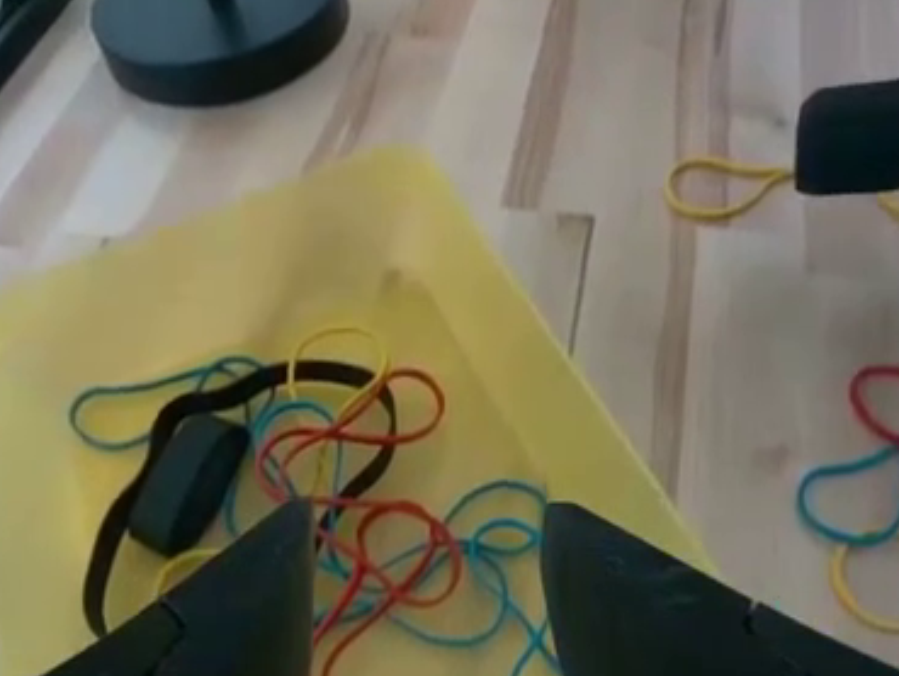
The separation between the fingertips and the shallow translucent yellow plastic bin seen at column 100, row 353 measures 251 millimeters.
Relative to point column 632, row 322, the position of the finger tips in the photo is lower.
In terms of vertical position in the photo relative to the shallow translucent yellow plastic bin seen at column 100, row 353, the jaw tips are further down.
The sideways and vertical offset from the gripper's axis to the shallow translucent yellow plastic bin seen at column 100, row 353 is 118 millimeters to the left and 39 millimeters down.
